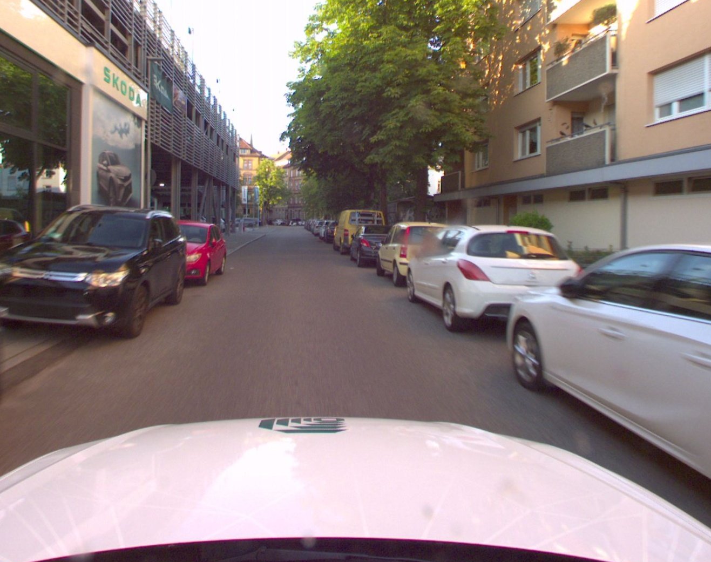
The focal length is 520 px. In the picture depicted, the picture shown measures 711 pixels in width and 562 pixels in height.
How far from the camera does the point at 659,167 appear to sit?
13.3 metres

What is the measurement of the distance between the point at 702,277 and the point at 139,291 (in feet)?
19.0

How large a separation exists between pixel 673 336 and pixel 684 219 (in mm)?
12246

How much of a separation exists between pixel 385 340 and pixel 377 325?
37.4 inches

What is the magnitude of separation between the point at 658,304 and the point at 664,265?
0.26m

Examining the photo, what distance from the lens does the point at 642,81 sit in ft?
48.4

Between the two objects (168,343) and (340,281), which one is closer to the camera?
(168,343)

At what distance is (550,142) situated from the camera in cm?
1982

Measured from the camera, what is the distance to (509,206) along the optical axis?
24062mm

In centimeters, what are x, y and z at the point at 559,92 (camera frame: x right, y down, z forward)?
(693, -647, 1834)

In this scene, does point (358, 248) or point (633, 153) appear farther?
point (358, 248)

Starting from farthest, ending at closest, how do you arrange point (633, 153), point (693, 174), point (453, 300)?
1. point (633, 153)
2. point (693, 174)
3. point (453, 300)

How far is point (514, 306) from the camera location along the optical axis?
5.35m

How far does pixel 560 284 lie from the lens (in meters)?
4.49

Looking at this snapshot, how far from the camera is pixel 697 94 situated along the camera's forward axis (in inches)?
521

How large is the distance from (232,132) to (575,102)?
3222 cm

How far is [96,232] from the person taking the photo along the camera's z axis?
315 inches

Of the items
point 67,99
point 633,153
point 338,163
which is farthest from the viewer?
point 338,163

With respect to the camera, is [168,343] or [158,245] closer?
[168,343]

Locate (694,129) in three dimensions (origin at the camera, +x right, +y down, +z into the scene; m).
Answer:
(7.91, -3.60, 13.07)

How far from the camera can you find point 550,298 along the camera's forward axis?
478 cm

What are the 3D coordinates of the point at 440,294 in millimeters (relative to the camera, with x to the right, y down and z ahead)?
(1204, 171, 8035)

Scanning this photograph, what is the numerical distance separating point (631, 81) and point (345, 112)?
419 inches
